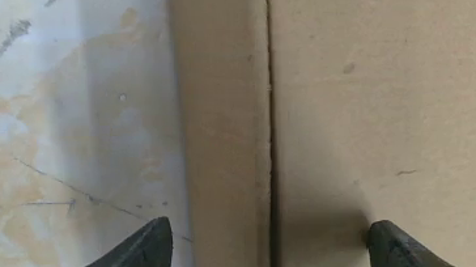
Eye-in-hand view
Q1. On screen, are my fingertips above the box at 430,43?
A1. No.

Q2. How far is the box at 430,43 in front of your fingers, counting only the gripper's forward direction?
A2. Estimated 4.6 centimetres.

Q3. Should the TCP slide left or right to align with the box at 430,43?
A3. Right, judging by the image.

